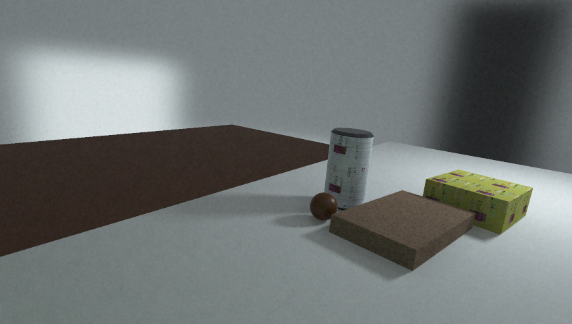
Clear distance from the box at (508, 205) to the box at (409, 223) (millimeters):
16
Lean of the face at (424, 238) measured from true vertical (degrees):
90
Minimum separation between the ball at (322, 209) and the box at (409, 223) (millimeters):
13
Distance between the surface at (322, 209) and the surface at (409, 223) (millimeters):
115
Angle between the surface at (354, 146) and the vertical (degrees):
0
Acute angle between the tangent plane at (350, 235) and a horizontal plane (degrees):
90
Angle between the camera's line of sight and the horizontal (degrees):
14
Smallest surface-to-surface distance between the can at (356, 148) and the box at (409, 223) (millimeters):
23
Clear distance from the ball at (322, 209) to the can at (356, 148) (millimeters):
31
